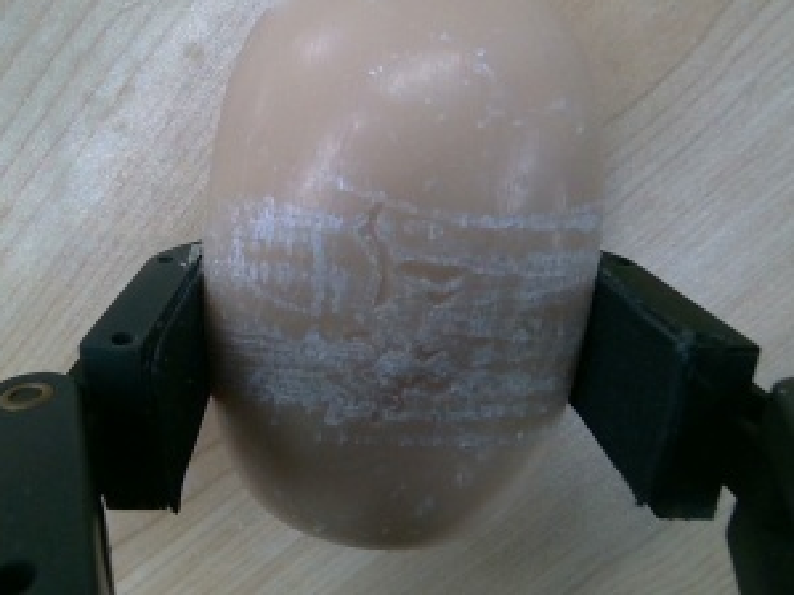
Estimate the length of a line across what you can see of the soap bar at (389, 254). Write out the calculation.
Real span ≈ 4.9 cm
Endpoints: (202, 241), (594, 269)
Apparent span = √((594 - 202)² + (269 - 241)²) = 393 px
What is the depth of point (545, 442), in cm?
7.9
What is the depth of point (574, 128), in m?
0.064
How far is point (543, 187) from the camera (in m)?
0.063
